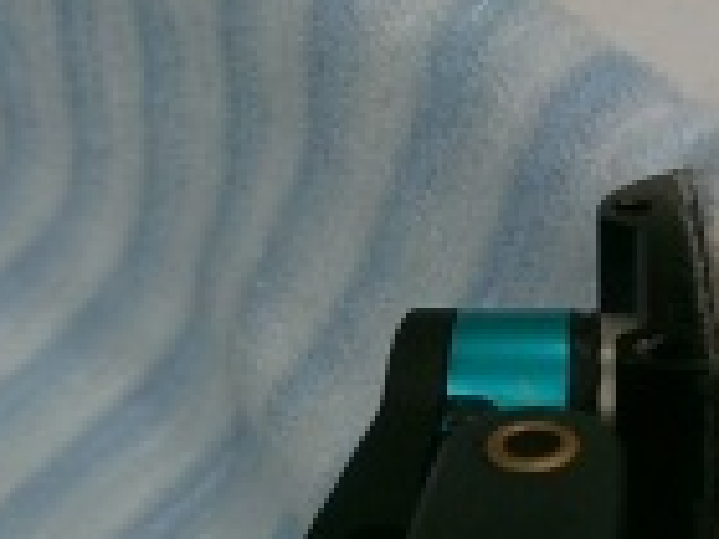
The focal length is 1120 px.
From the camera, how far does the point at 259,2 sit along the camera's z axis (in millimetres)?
170

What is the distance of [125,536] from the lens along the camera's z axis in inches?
6.89

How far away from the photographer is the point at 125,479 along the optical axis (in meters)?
0.181

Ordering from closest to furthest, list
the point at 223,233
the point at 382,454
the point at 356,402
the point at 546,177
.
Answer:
the point at 382,454 < the point at 546,177 < the point at 356,402 < the point at 223,233

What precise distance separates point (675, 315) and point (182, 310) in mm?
118

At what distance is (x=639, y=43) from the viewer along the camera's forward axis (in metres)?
0.204

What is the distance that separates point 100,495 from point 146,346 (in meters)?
0.024

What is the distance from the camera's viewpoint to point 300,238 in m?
0.170

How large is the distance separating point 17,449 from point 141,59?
0.064m

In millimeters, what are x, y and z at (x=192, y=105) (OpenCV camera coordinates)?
(-25, -26, 186)

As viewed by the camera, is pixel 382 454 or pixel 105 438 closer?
pixel 382 454

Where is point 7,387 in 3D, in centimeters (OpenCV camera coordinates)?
(-5.5, 1.9, 19.9)

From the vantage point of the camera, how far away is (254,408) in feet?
0.560

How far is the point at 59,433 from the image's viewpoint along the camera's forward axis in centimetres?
19.0

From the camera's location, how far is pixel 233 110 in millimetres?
179

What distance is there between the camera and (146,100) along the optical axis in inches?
7.57

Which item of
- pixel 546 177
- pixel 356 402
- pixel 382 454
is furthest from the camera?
pixel 356 402

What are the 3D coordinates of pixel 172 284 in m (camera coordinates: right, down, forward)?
(-0.028, 0.002, 0.188)

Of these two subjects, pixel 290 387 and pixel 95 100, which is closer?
pixel 290 387

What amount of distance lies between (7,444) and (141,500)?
2.7cm

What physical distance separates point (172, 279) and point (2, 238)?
0.041 metres

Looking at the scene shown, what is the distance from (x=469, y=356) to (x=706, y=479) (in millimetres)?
19
